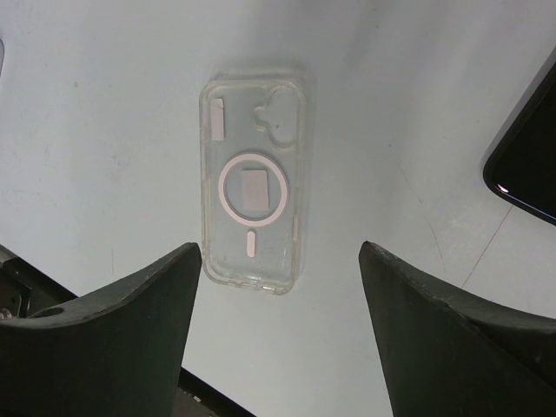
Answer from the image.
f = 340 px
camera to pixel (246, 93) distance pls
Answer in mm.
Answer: around 241 mm
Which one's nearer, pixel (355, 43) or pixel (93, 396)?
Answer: pixel (93, 396)
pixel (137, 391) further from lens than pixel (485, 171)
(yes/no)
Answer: no
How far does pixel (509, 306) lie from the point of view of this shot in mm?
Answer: around 215 mm
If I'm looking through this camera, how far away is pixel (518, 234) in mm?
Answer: around 204 mm
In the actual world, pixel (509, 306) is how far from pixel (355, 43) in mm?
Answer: around 193 mm
